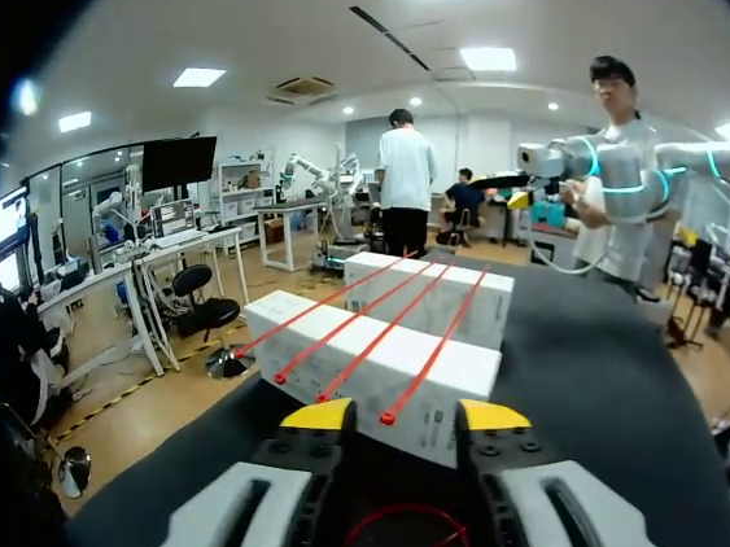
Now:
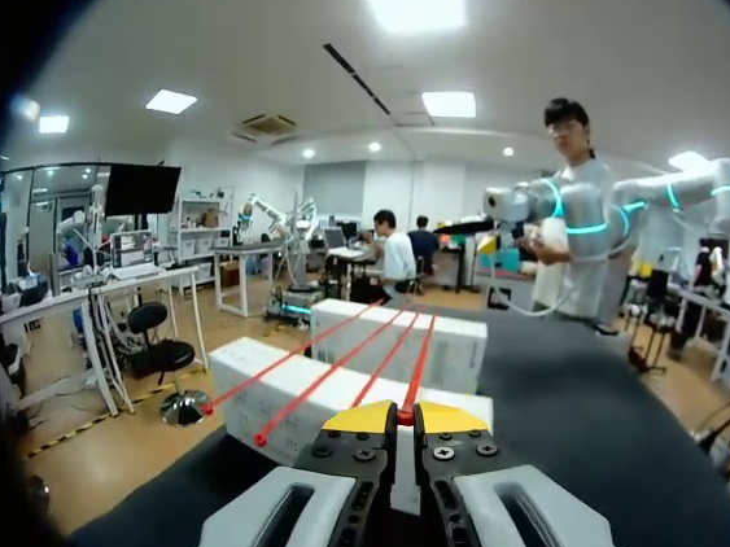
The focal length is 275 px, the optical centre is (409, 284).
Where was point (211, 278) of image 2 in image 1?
[256, 236]
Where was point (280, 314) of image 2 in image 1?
[326, 266]
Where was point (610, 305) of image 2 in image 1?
[653, 270]
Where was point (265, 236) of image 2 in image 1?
[309, 192]
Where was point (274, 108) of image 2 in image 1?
[306, 71]
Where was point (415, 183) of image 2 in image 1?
[460, 136]
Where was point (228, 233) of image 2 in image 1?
[271, 192]
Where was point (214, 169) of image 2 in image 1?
[252, 133]
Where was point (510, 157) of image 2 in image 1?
[555, 112]
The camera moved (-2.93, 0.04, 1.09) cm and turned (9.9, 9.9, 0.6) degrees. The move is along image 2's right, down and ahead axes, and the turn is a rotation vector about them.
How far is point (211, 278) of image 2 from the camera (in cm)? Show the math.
Same point in image 1: (256, 236)
Lens distortion: too large to triangulate
Depth ≈ 373.6 cm
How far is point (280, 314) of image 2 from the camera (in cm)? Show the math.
Same point in image 1: (326, 266)
Lens distortion: too large to triangulate
Depth ≈ 269.5 cm
